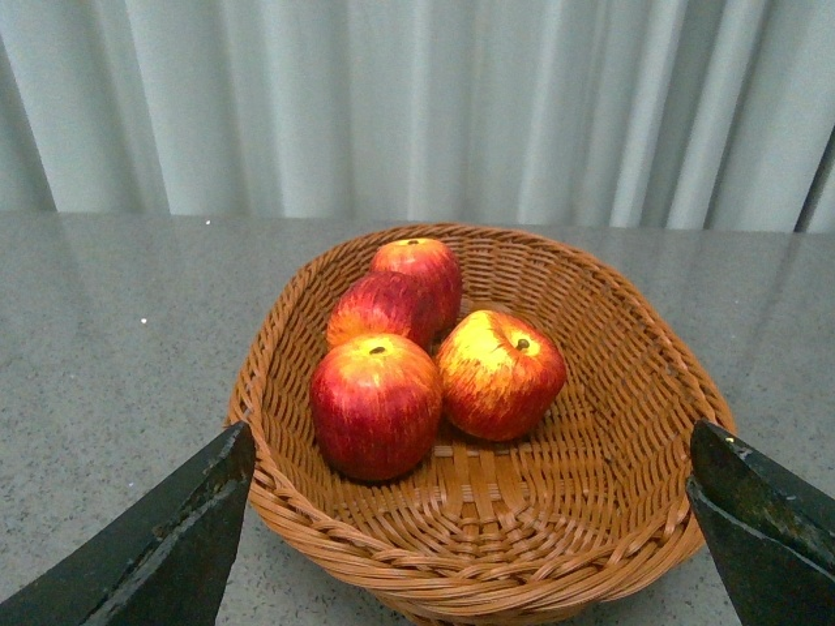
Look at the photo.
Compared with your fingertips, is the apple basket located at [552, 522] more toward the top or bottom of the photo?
The apple basket located at [552, 522] is closer to the bottom edge than the fingertips.
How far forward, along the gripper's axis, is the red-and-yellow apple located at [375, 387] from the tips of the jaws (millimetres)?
Something like 113 mm.
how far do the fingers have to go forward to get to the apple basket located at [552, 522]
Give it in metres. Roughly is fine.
0.09 m.
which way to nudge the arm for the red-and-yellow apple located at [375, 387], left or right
The answer is left.
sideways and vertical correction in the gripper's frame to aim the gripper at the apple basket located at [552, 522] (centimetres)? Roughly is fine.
To line the gripper up with the apple basket located at [552, 522] in its own frame, it should move 5 cm to the right and 13 cm down.
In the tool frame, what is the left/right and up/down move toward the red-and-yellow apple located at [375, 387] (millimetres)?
Move the gripper 28 mm to the left and 76 mm down.
